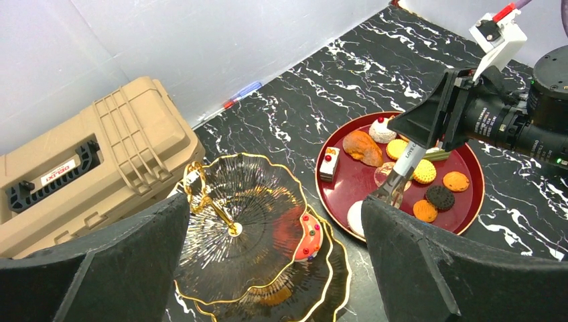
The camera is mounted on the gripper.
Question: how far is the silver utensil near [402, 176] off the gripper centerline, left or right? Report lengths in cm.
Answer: Right by 18.8 centimetres

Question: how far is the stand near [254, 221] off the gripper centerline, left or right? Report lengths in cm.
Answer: Left by 2.4 centimetres

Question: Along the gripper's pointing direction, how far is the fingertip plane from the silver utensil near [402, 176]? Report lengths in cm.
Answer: 18.2 centimetres

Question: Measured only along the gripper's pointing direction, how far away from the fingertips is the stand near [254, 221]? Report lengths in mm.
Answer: 73 millimetres

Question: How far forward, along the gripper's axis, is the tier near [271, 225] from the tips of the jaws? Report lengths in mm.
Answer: 64 millimetres

